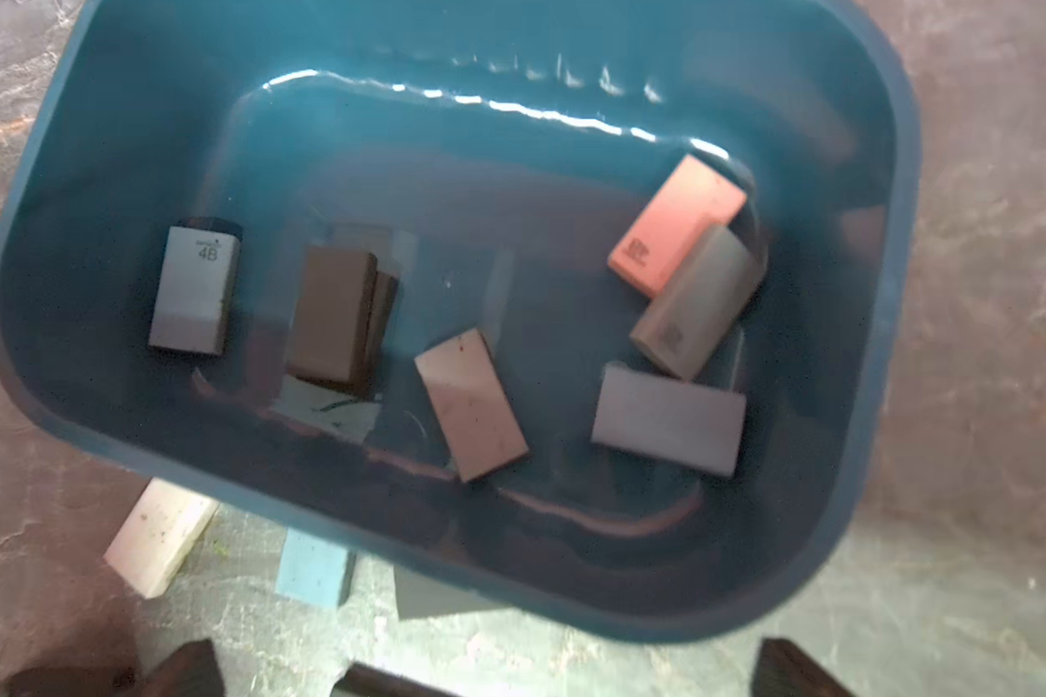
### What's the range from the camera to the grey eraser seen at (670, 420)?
181 mm

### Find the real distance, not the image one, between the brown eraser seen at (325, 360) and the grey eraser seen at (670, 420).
117 mm

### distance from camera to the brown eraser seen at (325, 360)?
193 mm

